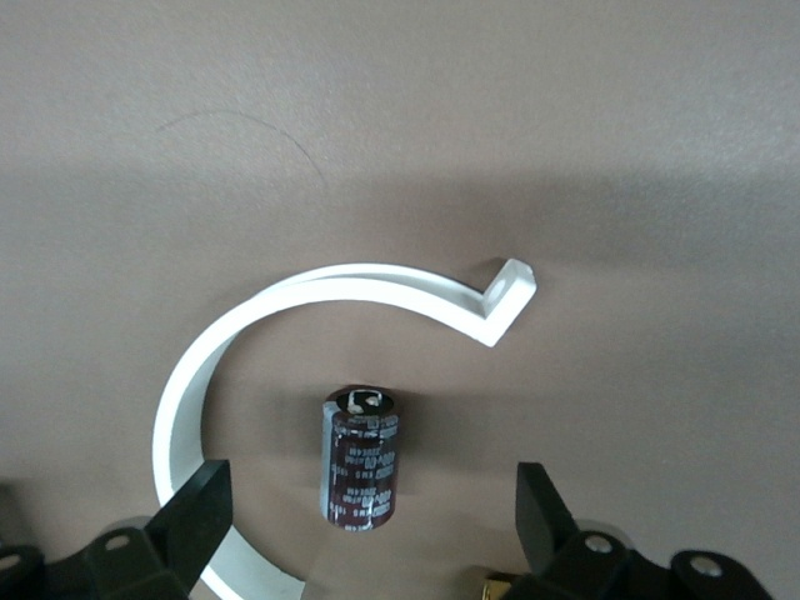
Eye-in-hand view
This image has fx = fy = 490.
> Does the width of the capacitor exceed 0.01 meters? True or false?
true
